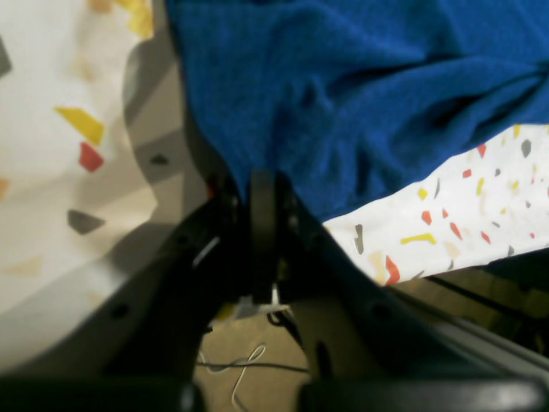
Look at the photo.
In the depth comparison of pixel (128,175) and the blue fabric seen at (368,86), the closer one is pixel (128,175).
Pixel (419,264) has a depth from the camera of 16.6cm.
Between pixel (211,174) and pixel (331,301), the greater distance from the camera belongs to pixel (211,174).
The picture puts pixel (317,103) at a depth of 12.1cm.
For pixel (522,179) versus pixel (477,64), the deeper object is pixel (522,179).
